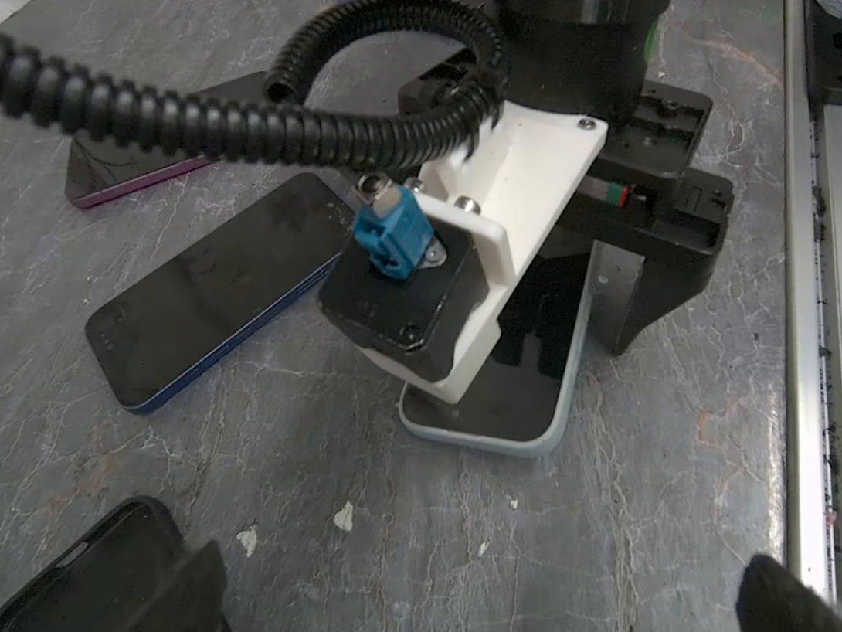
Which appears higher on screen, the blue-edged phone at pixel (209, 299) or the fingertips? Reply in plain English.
In the frame, the blue-edged phone at pixel (209, 299) appears higher than the fingertips.
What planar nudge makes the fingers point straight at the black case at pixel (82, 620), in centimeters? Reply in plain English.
About 15.7 cm left and 11.9 cm down.
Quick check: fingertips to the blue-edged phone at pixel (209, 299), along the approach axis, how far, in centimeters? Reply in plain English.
Around 18.4 cm forward.
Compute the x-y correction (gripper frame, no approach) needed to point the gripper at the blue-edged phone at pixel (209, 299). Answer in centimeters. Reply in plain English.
You'd move 14.2 cm left and 4.8 cm down.
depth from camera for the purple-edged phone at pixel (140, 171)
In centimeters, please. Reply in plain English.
About 34.4 cm from the camera.
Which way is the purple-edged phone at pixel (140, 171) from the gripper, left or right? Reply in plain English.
Looks like left.
